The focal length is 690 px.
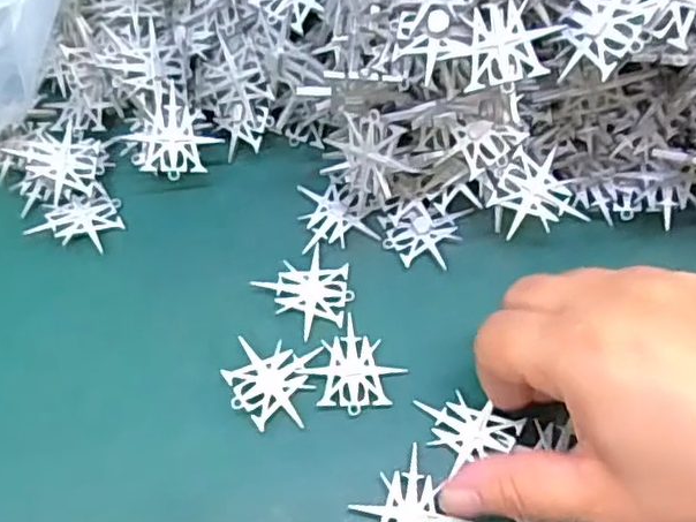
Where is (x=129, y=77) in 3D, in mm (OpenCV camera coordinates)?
(-93, -78, 295)

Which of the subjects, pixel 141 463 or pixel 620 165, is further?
pixel 620 165

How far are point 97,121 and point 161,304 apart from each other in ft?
0.328

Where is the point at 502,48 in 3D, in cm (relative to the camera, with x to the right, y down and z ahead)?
(5.3, -7.3, 24.7)

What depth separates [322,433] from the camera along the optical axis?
261 millimetres

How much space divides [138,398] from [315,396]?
6.9 cm

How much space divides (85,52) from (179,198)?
0.242 feet

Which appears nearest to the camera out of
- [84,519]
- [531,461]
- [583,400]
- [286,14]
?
[583,400]

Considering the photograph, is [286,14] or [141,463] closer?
[141,463]

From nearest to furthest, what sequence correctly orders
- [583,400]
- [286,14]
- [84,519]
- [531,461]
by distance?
[583,400], [531,461], [84,519], [286,14]

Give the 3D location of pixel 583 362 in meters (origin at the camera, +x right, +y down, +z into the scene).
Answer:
(0.067, 0.029, 0.200)

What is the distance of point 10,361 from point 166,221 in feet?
0.287

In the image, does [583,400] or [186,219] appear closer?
[583,400]

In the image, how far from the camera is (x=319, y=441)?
0.260 metres

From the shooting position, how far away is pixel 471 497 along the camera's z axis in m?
0.228

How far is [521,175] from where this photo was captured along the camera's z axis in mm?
284

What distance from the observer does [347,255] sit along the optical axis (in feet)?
0.972

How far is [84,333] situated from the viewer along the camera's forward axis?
28.2 centimetres

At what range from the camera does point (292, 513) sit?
247 millimetres

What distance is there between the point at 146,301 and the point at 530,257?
0.164 m

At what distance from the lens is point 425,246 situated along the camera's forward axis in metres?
0.298

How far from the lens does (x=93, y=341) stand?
28.0cm

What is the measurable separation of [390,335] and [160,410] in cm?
9.5
